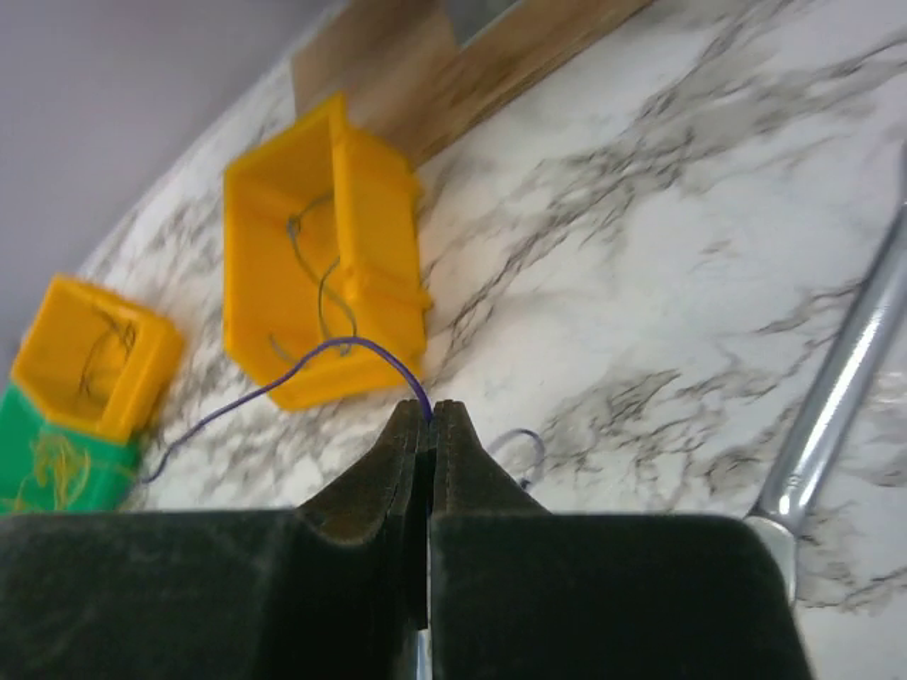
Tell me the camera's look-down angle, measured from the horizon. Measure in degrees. 52
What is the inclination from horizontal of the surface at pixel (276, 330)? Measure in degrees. 87
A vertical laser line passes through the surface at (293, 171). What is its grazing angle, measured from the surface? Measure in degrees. 4
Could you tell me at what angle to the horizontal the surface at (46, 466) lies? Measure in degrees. 11
